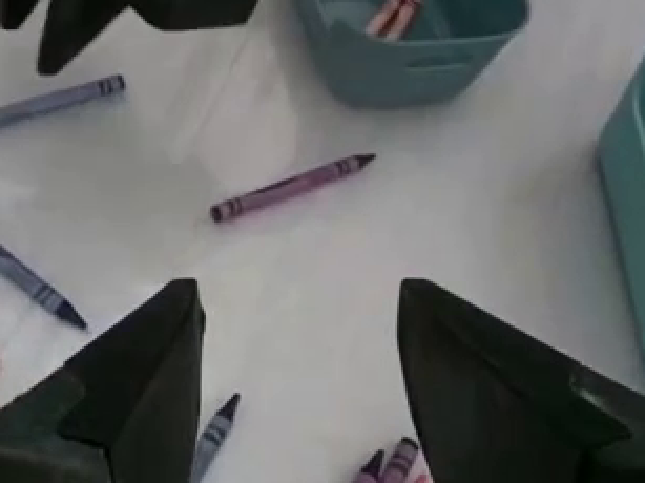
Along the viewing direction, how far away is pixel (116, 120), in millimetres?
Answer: 336 mm.
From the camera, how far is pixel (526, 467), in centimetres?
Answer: 7.3 cm.
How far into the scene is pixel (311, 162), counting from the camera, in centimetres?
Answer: 35.3 cm.
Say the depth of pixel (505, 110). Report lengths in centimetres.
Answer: 40.5 cm.
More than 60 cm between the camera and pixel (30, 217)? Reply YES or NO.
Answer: NO.
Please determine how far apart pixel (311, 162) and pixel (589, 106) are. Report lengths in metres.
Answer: 0.183 m.
